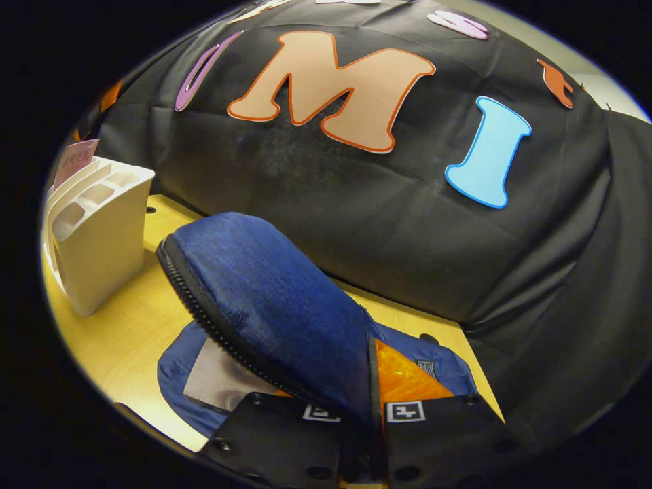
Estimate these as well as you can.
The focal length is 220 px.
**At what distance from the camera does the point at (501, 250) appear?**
38.3 cm

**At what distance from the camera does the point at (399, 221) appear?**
40.9 cm

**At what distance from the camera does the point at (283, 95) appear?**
33.3 cm

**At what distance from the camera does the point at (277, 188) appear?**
43.0 cm

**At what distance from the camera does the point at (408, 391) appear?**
8.0 cm

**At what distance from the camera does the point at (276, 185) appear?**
42.7 cm

